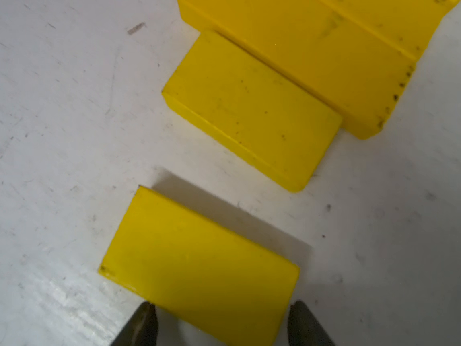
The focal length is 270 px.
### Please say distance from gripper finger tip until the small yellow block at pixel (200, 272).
0.019 meters

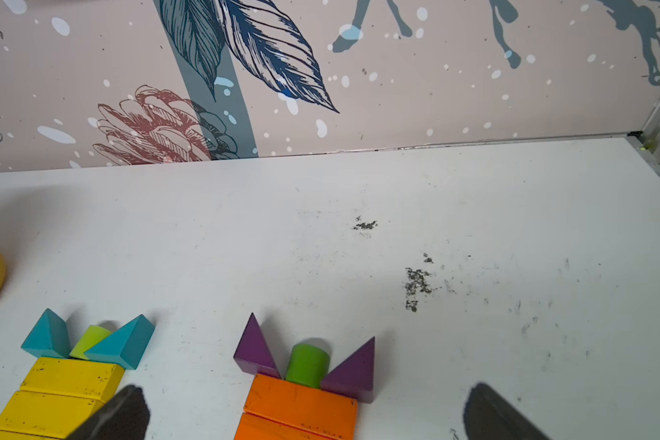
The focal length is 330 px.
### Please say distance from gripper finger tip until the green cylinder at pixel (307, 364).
0.196 meters

